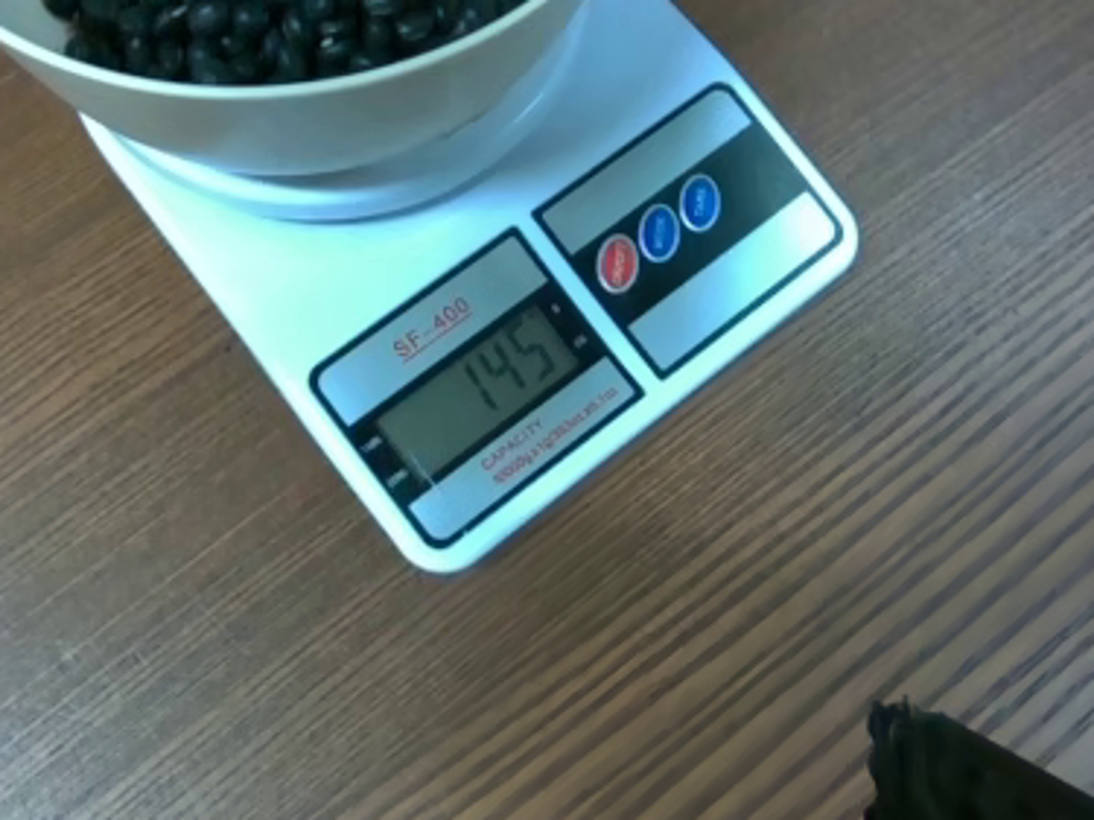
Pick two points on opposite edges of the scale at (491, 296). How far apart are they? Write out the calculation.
Physical size ≈ 15.0 cm
Edge pixels: (260, 358), (692, 26)
Size in pixels = √((692 - 260)² + (358 - 26)²) = 545 px
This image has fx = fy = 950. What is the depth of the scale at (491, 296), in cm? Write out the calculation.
Depth = focal length · physical size / size in pixels = 950 · 15.0 / 545 = 26.1 cm
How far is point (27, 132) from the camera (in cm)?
27.7
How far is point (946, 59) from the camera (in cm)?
28.9
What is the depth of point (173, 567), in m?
0.25
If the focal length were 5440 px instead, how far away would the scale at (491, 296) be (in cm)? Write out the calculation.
Depth = focal length · physical size / size in pixels = 5440 · 15.0 / 545 = 149.7 cm
